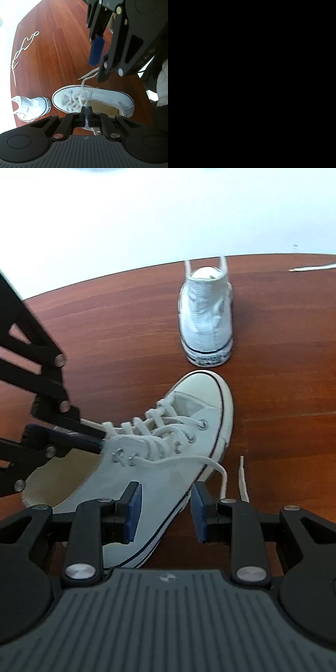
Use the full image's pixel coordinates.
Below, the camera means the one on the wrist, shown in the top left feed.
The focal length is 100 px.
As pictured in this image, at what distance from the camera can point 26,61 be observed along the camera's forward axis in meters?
0.49

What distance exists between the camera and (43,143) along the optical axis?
1.93 inches

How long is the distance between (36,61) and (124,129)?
0.50 m

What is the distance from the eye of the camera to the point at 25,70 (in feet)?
1.59

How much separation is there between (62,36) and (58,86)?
0.750 feet

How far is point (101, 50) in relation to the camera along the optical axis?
0.471 ft

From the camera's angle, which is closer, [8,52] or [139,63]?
[139,63]

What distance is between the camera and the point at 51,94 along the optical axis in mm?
368

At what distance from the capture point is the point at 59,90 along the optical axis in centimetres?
30.7

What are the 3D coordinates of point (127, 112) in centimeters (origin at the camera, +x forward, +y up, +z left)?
(17.6, -5.7, -8.9)

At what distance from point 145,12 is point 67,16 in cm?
50.1

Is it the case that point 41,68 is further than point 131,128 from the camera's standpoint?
Yes

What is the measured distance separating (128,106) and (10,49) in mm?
970

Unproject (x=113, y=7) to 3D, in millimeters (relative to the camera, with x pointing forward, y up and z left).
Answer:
(66, 72, -26)

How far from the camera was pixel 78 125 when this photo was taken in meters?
0.11

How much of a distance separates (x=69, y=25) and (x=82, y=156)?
1.551ft

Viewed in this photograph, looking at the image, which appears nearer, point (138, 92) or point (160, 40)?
point (160, 40)

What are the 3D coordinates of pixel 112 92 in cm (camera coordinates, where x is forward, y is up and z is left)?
(22.5, -2.0, -6.8)

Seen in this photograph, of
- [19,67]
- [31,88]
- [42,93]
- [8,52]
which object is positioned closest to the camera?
[42,93]

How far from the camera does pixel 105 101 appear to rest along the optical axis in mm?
187

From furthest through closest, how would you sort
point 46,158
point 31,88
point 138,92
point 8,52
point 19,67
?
point 8,52
point 19,67
point 31,88
point 138,92
point 46,158

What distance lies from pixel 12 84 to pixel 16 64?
0.15 m

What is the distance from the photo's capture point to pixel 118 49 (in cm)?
8.2
